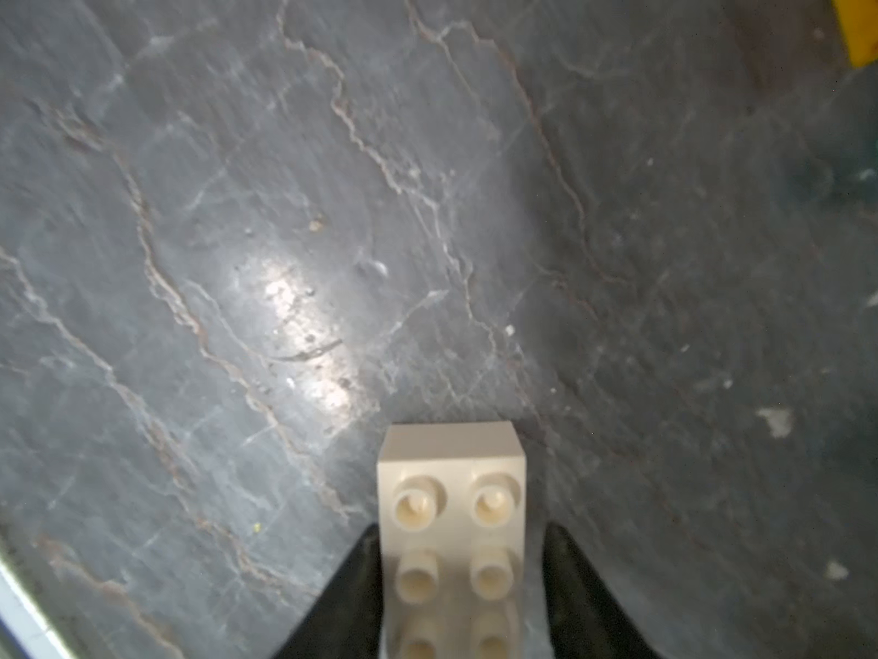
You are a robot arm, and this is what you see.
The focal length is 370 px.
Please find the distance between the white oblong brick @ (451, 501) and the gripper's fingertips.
Around 2.6 centimetres.
